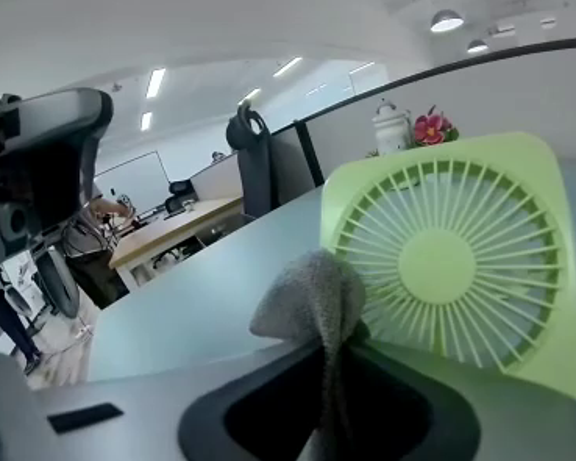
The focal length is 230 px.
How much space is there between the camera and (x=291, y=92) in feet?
19.086

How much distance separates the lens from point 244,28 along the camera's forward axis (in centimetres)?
231.0

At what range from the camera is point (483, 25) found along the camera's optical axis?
9.725ft

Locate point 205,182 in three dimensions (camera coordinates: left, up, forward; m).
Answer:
(0.676, 0.382, 1.894)

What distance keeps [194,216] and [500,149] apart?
139.2cm

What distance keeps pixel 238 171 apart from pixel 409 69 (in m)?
5.192

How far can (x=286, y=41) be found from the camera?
260.8cm

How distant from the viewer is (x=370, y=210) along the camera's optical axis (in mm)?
124

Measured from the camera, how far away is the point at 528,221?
7.1cm

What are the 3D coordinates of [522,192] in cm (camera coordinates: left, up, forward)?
(-10.5, 1.6, 7.3)

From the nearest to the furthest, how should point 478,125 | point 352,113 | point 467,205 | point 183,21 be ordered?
point 467,205 < point 478,125 < point 352,113 < point 183,21

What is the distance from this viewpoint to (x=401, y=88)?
49.9cm

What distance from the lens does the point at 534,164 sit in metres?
0.068

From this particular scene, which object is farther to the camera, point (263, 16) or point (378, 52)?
point (378, 52)

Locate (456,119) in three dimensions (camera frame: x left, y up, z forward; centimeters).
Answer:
(-39.0, 26.7, 42.9)

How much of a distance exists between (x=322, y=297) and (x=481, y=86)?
0.581 meters

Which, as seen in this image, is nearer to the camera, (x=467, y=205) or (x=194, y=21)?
(x=467, y=205)

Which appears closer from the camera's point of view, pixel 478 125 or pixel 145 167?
pixel 478 125

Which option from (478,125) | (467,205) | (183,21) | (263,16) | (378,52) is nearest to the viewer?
(467,205)

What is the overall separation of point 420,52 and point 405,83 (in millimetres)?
6021

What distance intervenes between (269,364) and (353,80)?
574.2 cm

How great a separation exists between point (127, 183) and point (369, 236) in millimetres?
4181

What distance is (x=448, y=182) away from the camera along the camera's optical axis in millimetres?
96
